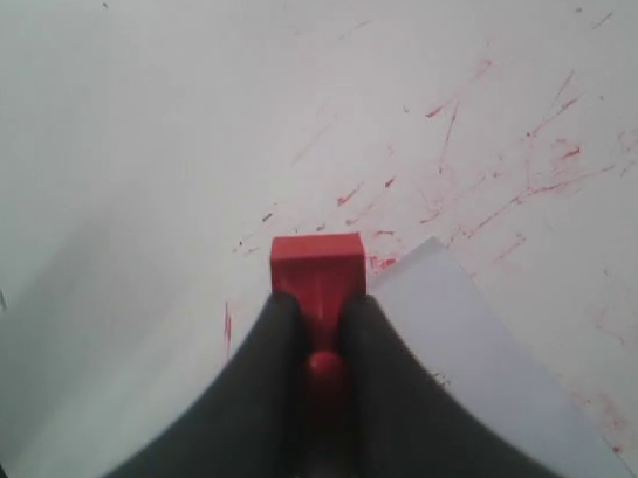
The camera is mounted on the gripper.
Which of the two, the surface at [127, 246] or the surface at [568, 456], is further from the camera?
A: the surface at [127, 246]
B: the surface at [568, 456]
A

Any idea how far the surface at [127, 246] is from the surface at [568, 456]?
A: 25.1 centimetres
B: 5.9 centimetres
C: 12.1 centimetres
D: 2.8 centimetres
A

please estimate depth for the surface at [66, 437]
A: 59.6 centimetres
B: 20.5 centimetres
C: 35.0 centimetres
C

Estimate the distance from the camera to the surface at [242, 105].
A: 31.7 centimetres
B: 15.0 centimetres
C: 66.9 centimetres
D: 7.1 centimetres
A

